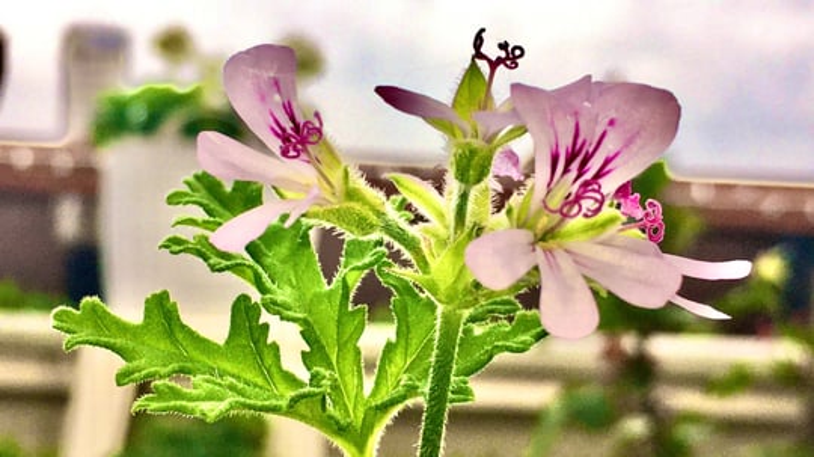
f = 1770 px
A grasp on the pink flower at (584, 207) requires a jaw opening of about 2.9cm.
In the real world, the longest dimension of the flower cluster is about 6.7cm.
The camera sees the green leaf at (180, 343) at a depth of 24.2cm.
